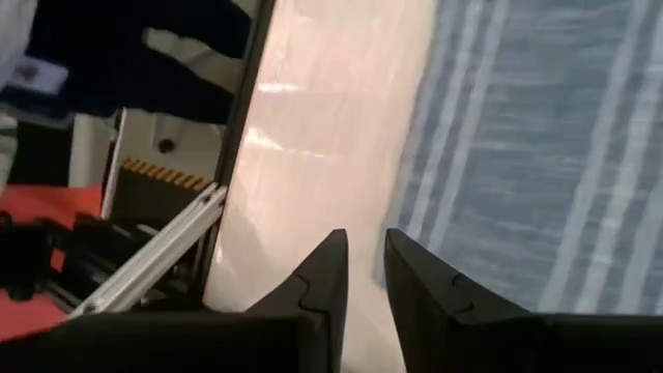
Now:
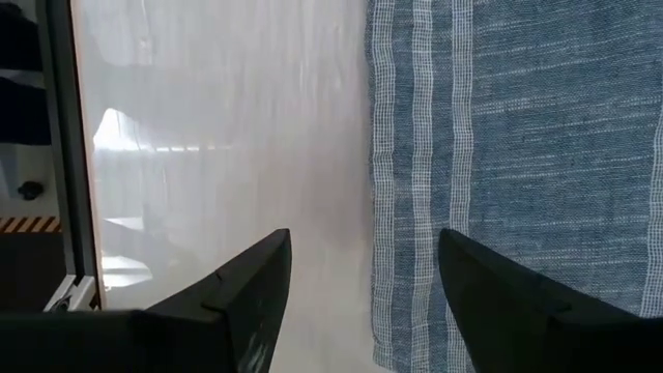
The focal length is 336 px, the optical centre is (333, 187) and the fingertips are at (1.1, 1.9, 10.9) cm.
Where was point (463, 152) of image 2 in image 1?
[460, 161]
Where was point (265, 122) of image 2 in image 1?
[347, 136]
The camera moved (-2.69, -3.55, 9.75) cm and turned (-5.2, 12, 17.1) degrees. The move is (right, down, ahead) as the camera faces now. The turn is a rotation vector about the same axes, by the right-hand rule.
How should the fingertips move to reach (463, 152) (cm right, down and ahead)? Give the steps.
Same point in image 1: (460, 161)
Lens distortion: small
With the camera's turn undone = (460, 161) rotated by (5.2, -12, -17.1) degrees = (370, 108)
Disparity in x = 370 − 463 = -93 px
Pixels from centre = 370 − 333 = 37 px
Depth = (focal length × move right − pixels from centre × move ahead) ÷ disparity = (336 × (-2.69) − 37 × 9.75) ÷ (-93) = (-903.84 − 360.75) ÷ (-93) = -1264.59 ÷ (-93) = 13.6 cm
Right of the camera = (x − centre x) × depth ÷ focal length = (463 − 333) × 13.6 ÷ 336 = 5.3 cm
Down from the camera = (y − centre y) × depth ÷ focal length = (152 − 187) × 13.6 ÷ 336 = -1.4 cm
Offset = (right, down, depth) − fingertips = (5.3, -1.4, 13.6) − (1.1, 1.9, 10.9) = (4.2, -3.3, 2.7) cm
Would the fingertips close on that exact spot? no
